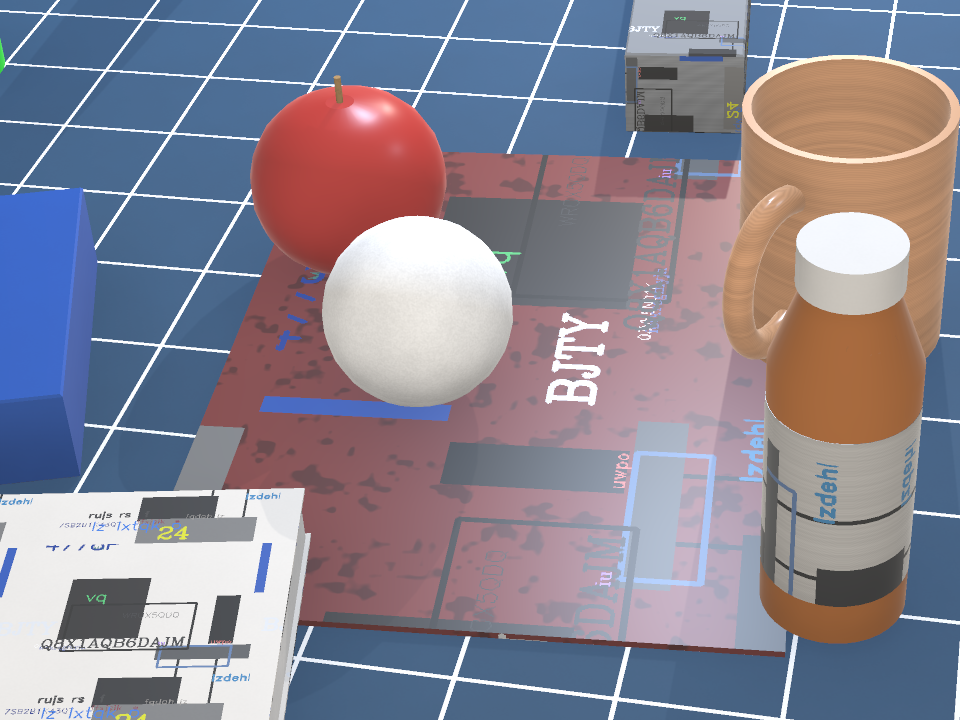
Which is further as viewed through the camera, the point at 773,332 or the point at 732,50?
the point at 732,50

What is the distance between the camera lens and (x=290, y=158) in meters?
0.749

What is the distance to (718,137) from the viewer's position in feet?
2.813

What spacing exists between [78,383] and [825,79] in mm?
278

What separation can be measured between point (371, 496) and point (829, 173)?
7.12 inches

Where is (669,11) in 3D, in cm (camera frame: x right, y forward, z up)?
(7.9, 87.0, 14.4)

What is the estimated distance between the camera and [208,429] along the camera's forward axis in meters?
0.718

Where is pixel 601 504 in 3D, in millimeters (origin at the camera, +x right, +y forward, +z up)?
(39, 675, -47)

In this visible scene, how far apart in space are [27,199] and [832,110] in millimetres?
297

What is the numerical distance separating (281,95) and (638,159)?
16.6 centimetres

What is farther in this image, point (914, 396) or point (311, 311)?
point (311, 311)

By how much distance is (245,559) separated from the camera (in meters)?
0.634

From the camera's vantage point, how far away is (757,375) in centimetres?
72.5

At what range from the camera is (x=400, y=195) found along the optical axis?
0.751m

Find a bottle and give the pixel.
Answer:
[841, 435]

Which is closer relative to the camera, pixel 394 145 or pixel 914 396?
pixel 914 396

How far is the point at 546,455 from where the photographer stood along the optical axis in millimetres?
697

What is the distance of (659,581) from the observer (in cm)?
64.5
